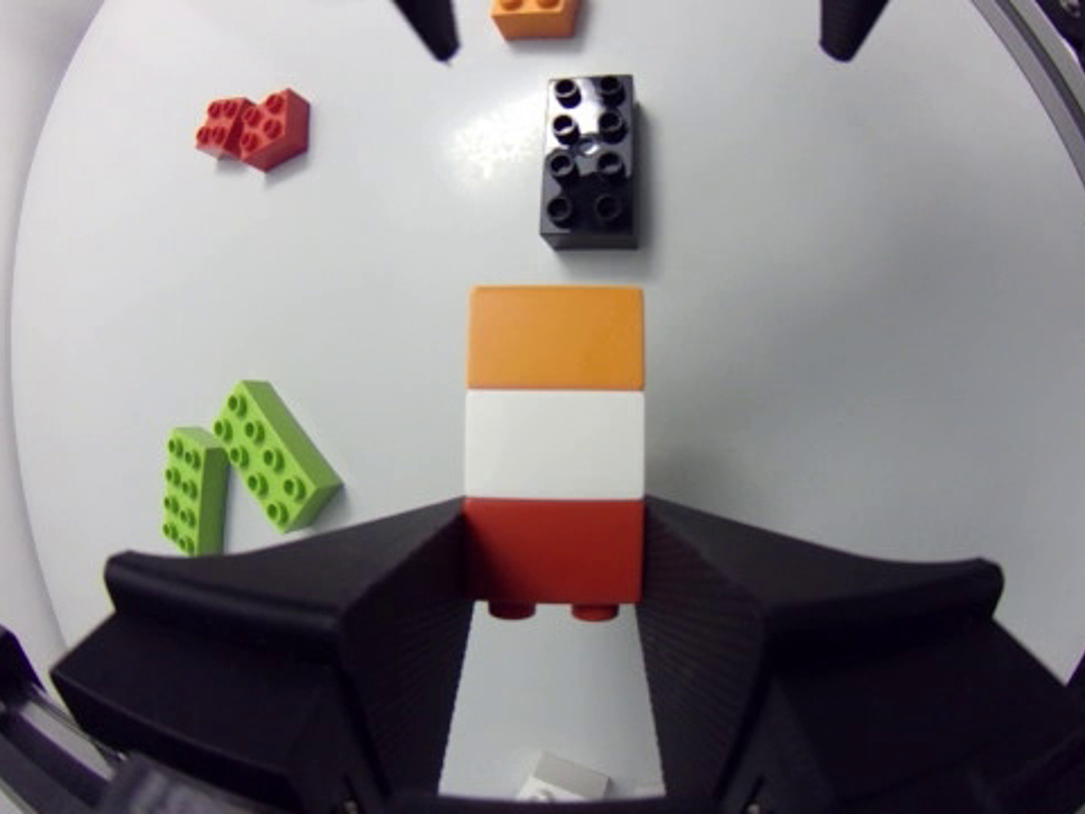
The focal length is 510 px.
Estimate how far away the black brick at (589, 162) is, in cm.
16.8
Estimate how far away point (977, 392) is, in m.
0.141
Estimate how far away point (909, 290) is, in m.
0.151
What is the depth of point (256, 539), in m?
0.214
